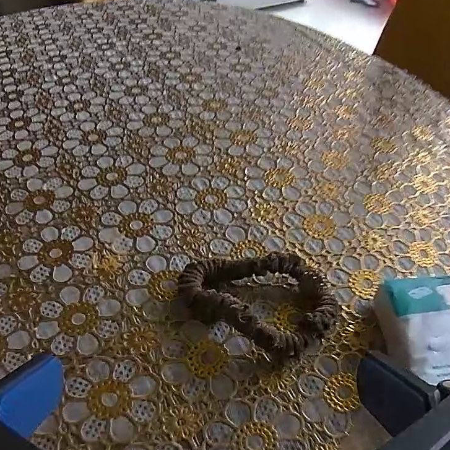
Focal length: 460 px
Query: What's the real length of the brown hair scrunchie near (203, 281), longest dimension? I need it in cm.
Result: That's around 7.6 centimetres.
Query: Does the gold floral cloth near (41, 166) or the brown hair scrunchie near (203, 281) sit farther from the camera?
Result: Farther: the gold floral cloth
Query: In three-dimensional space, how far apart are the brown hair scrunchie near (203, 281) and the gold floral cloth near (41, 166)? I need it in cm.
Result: Close to 14.4 centimetres.
